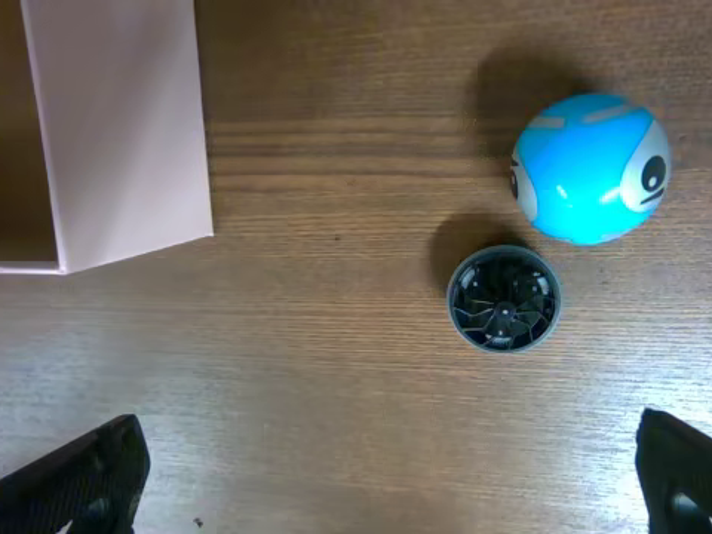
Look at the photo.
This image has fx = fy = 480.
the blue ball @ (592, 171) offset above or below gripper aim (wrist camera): up 3.0 centimetres
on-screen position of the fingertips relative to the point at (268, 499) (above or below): above
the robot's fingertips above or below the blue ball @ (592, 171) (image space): below
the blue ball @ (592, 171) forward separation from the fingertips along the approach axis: 10.3 centimetres
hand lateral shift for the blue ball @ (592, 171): right 7.8 centimetres
